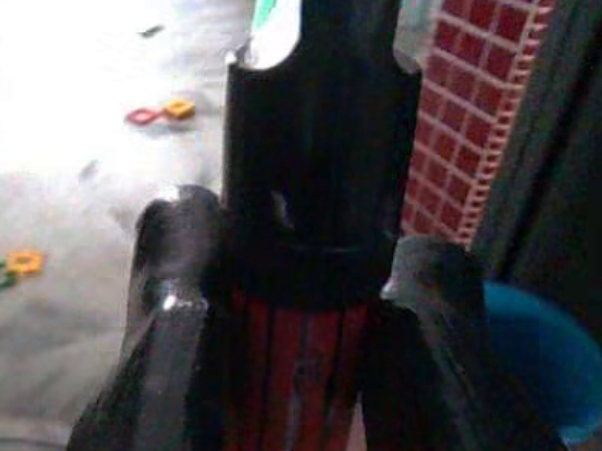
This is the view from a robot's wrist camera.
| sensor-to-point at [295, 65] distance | 6.5 cm. |
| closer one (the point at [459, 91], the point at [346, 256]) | The point at [346, 256]. |
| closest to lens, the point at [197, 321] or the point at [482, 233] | The point at [197, 321]. |
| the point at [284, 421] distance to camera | 8.7 cm. |
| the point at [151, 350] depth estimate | 6.8 cm. |
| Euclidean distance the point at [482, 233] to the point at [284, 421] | 93.6 cm. |
